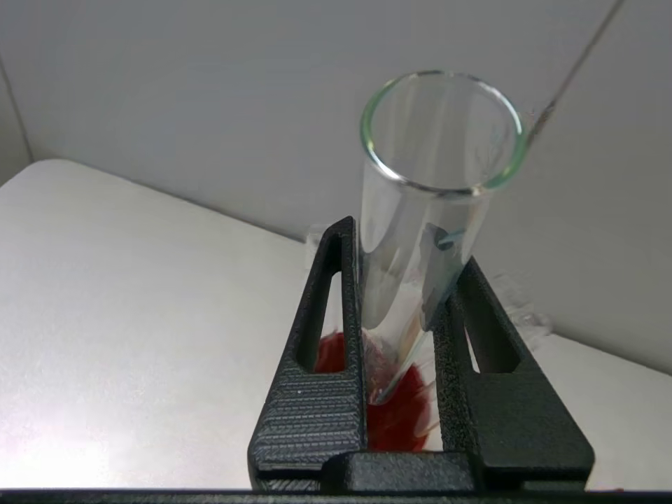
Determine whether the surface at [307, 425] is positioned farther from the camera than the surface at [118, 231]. No.
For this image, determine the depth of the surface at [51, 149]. 17.1 in, roughly.
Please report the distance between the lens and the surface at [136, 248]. The surface at [136, 248] sits about 15.5 in away.
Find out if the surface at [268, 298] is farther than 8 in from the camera Yes.
